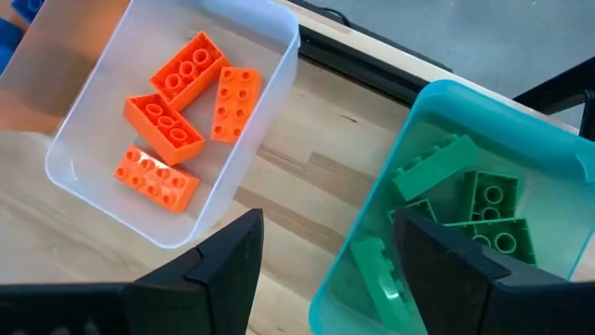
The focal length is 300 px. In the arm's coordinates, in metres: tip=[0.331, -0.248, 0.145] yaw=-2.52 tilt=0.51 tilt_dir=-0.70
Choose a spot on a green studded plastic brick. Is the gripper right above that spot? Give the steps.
Green studded plastic brick: at (490, 189)
Spot straight below the gripper: (340, 214)
Gap right in the image ≈ 0.113 m
Gap up in the image ≈ 0.019 m
Image right, in the arm's axes = (cos(yaw), sin(yaw)) = (cos(-2.52), sin(-2.52)) = (-0.813, -0.582)
Image up, in the arm's axes = (-sin(yaw), cos(yaw)) = (0.582, -0.813)
Move = gap right · image right + gap up · image up = 0.113 · (-0.813, -0.582) + 0.019 · (0.582, -0.813) = (-0.081, -0.081) m
New position = tip + move = (0.331, -0.248) + (-0.081, -0.081) = (0.250, -0.329) m
Length of the move = √((-0.081)² + (-0.081)²) = 0.115 m
Lined up (within 0.02 m)? 0.115 ≥ 0.02, so no
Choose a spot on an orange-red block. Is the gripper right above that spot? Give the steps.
Orange-red block: at (165, 184)
Spot straight below the gripper: (340, 214)
Gap right in the image ≈ -0.144 m
Gap up in the image ≈ 0.023 m
Image right, in the arm's axes = (cos(yaw), sin(yaw)) = (cos(-2.52), sin(-2.52)) = (-0.813, -0.582)
Image up, in the arm's axes = (-sin(yaw), cos(yaw)) = (0.582, -0.813)
Move = gap right · image right + gap up · image up = -0.144 · (-0.813, -0.582) + 0.023 · (0.582, -0.813) = (0.130, 0.065) m
New position = tip + move = (0.331, -0.248) + (0.130, 0.065) = (0.461, -0.183) m
Length of the move = √(0.130² + 0.065²) = 0.145 m
Lined up (within 0.02 m)? 0.145 ≥ 0.02, so no
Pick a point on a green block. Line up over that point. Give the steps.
Green block: at (451, 156)
Spot straight below the gripper: (340, 214)
Gap right in the image ≈ 0.083 m
Gap up in the image ≈ 0.042 m
Image right, in the arm's axes = (cos(yaw), sin(yaw)) = (cos(-2.52), sin(-2.52)) = (-0.813, -0.582)
Image up, in the arm's axes = (-sin(yaw), cos(yaw)) = (0.582, -0.813)
Move = gap right · image right + gap up · image up = 0.083 · (-0.813, -0.582) + 0.042 · (0.582, -0.813) = (-0.043, -0.082) m
New position = tip + move = (0.331, -0.248) + (-0.043, -0.082) = (0.288, -0.330) m
Length of the move = √((-0.043)² + (-0.082)²) = 0.093 m
Lined up to begin with (within 0.02 m)? 0.093 ≥ 0.02, so no
